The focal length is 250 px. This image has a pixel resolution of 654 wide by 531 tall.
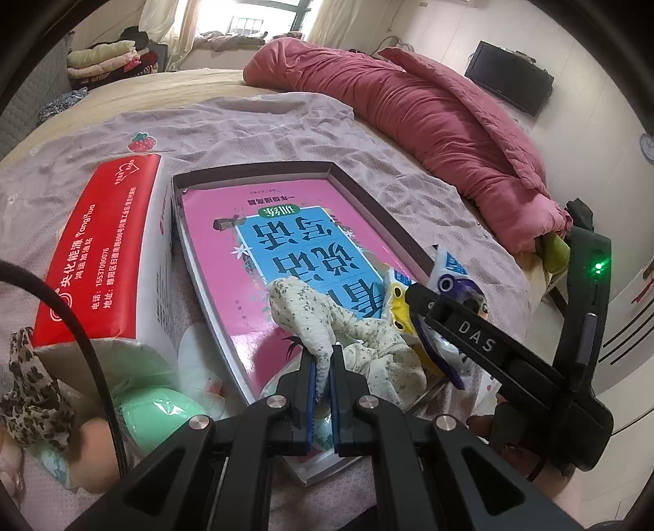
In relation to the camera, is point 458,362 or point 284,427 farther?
point 458,362

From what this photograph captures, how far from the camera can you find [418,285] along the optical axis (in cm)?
18.3

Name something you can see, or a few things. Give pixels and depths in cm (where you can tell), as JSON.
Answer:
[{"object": "pink quilt", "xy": [428, 110], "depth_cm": 50.6}, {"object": "leopard-print cloth", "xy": [28, 392]}, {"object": "shallow dark box", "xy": [366, 199], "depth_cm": 30.4}, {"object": "yellow pack", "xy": [398, 294]}, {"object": "floral cream cloth", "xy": [351, 331], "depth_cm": 14.5}]

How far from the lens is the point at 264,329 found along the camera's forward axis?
184mm

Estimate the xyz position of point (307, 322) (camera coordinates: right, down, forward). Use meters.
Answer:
(-0.008, 0.018, 0.119)

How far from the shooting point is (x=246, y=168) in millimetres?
272

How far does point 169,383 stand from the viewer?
0.112 m

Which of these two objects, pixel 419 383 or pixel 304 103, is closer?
pixel 419 383

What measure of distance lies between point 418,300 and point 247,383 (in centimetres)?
13.6

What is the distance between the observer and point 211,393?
0.477 ft

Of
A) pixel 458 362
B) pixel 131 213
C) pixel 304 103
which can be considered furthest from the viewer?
pixel 304 103

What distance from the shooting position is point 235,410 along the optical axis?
14.4cm

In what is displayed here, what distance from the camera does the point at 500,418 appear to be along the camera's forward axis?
0.086 m

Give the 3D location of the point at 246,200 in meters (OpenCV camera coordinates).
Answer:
(-0.088, -0.096, 0.265)

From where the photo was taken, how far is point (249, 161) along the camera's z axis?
33.6cm

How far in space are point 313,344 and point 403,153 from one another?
2.234 ft

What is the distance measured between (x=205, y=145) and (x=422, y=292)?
0.392 m

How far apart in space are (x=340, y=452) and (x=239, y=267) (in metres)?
0.178
